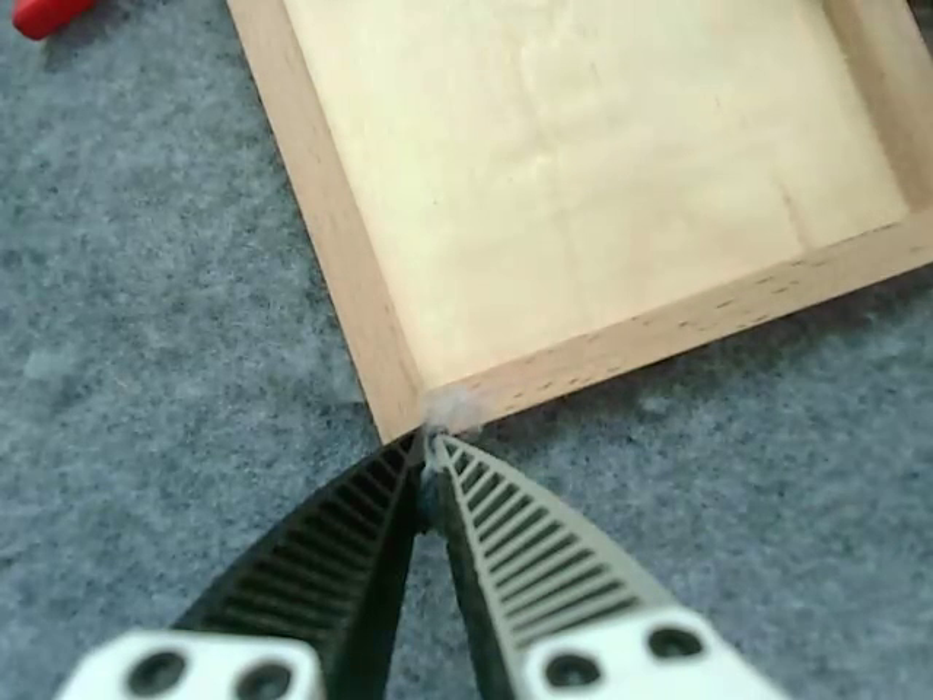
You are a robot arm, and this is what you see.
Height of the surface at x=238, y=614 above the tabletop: 5.3 centimeters
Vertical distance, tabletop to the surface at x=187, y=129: 0.0 centimeters
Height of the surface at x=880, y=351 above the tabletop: 0.0 centimeters
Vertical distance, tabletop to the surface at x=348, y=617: 5.1 centimeters
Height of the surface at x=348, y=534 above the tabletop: 3.6 centimeters
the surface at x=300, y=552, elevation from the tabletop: 4.2 centimeters
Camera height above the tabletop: 13.2 centimeters
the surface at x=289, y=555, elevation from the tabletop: 4.3 centimeters
